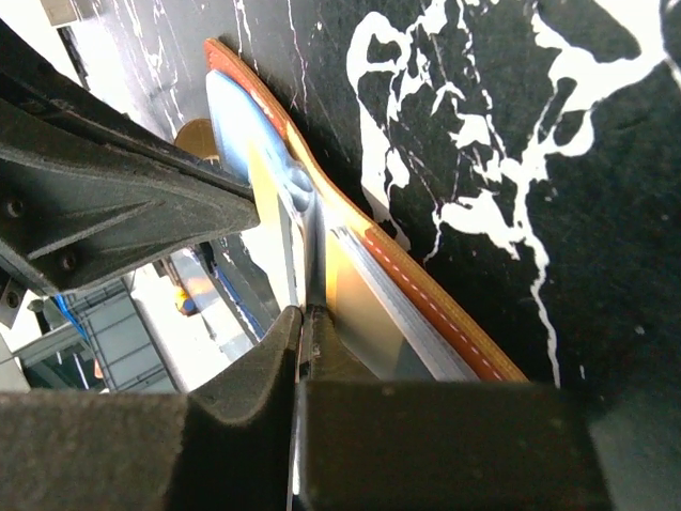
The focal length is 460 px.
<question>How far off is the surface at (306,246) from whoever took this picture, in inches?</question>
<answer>5.3 inches</answer>
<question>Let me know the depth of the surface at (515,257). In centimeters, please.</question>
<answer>8.4 centimeters</answer>
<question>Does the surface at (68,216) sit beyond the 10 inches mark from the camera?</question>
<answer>no</answer>
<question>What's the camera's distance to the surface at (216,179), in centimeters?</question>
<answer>16.4 centimeters</answer>
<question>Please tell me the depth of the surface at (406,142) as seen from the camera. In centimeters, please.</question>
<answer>9.5 centimeters</answer>
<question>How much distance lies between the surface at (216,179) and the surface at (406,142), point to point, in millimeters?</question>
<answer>90 millimeters</answer>
